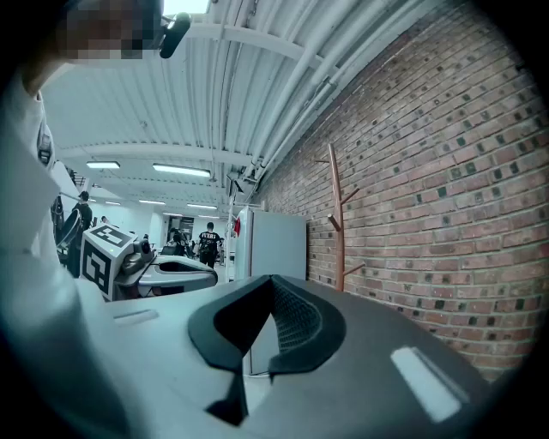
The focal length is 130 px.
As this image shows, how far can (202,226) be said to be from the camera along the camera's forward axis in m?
3.884

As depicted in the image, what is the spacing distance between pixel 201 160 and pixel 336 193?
114.82 inches

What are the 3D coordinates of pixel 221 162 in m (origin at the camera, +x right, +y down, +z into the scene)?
(-1.135, -1.168, 2.525)

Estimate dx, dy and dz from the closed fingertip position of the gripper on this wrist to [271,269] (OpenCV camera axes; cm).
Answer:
(-1.9, 33.9, 81.9)

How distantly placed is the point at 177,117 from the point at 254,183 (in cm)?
190.5

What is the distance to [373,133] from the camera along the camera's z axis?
59.8 centimetres

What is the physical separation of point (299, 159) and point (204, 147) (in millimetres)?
1853

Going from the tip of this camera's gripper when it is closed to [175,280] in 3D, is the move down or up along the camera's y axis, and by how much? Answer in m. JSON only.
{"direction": "down", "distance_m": 0.024}

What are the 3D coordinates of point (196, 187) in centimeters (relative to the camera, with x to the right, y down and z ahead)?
(-239.3, -91.6, 356.5)

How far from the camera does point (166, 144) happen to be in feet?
5.960

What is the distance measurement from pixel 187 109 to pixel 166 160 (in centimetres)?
165.2

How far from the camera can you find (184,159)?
2378mm

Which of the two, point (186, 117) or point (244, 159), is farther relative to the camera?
point (244, 159)

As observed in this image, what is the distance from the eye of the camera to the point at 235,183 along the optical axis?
93.21 inches

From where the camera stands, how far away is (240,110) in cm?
141.4

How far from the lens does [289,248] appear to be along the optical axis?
3.324 ft

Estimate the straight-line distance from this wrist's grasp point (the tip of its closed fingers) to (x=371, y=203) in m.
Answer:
0.779

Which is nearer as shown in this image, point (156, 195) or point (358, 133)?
point (358, 133)

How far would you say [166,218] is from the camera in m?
4.045

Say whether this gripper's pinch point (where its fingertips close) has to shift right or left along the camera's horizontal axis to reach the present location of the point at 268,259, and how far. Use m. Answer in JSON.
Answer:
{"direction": "left", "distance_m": 0.045}

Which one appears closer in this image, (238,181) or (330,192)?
(330,192)

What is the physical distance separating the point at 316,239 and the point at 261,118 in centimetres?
174.6

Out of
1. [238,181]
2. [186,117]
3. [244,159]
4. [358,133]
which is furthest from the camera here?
[238,181]

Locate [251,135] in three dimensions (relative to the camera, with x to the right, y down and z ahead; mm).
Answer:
(-376, -1330, 1872)

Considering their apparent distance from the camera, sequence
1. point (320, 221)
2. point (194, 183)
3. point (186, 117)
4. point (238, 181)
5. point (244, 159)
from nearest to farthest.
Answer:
point (320, 221) < point (186, 117) < point (244, 159) < point (238, 181) < point (194, 183)

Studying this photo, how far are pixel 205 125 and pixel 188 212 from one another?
3197 mm

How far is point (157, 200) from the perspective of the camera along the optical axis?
3623mm
